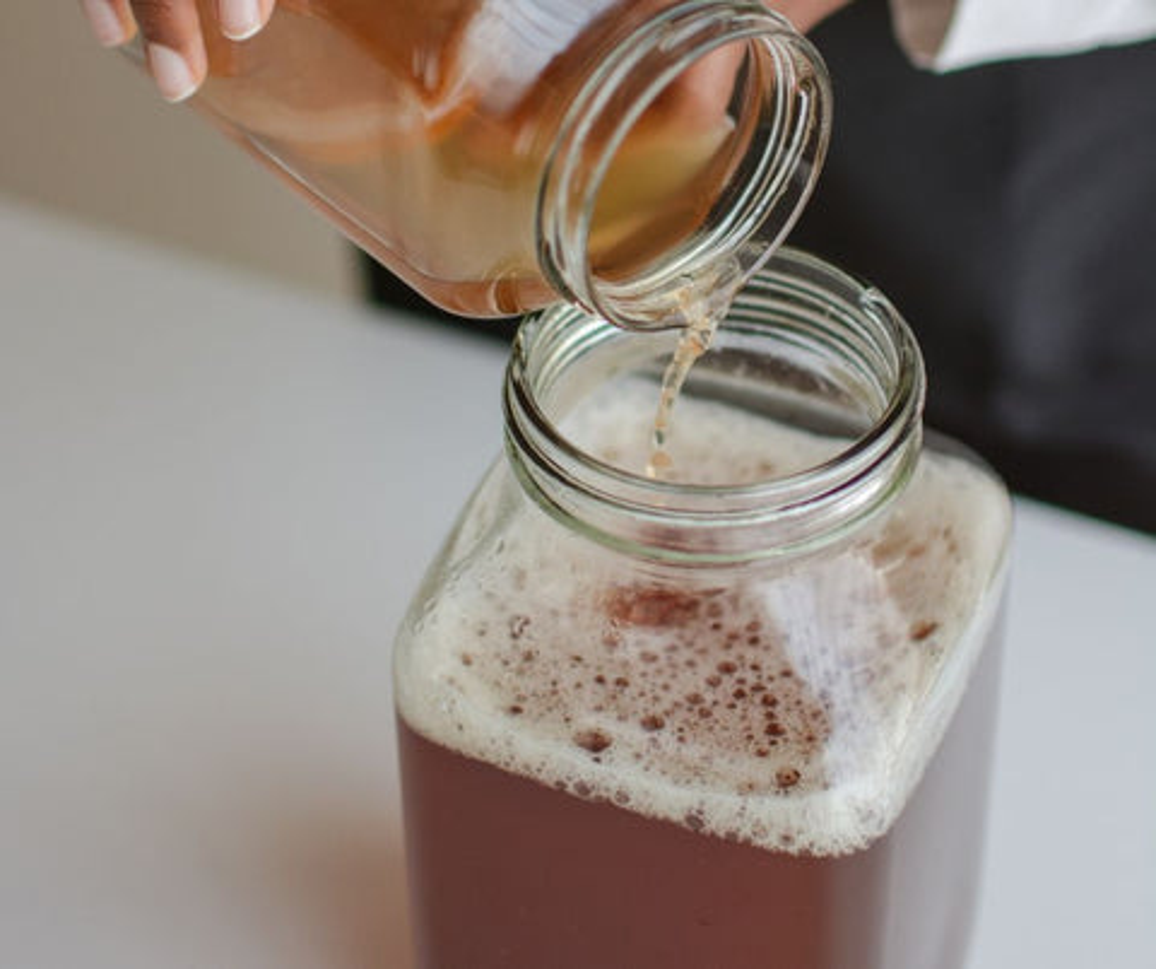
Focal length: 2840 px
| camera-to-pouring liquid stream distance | 72.7 cm |
